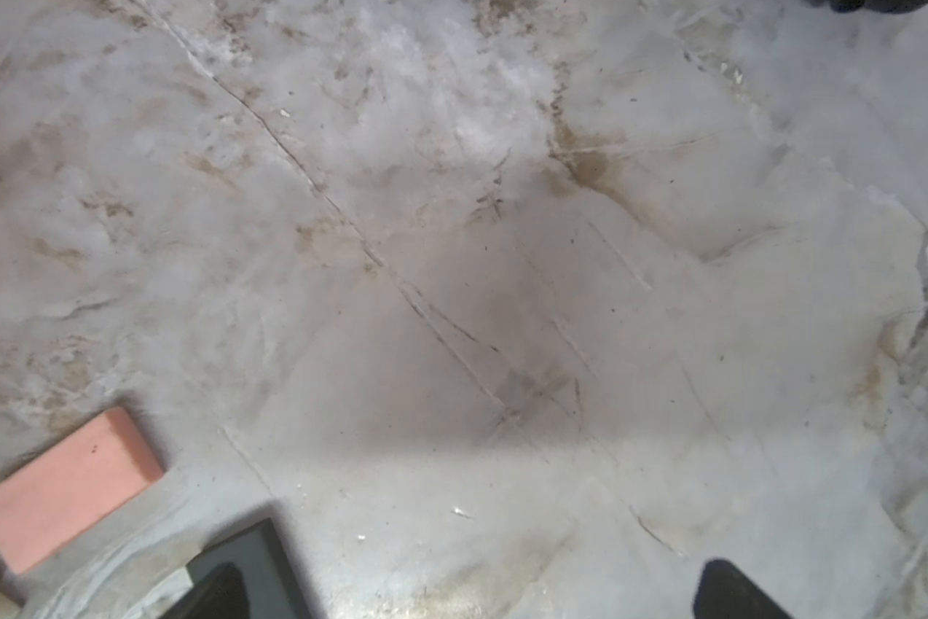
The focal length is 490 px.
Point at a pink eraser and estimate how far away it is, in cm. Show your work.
Pixel: (99, 467)
Edge pixels: (43, 454), (92, 525)
Apparent span = √((92 − 43)² + (525 − 454)²) = 86 px
True span ≈ 2.4 cm
Distance from the camera = focal length × true span ÷ apparent span = 490 × 2.4 ÷ 86 = 13.7 cm
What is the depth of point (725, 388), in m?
0.172
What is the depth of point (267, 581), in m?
0.148
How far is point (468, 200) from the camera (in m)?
0.168
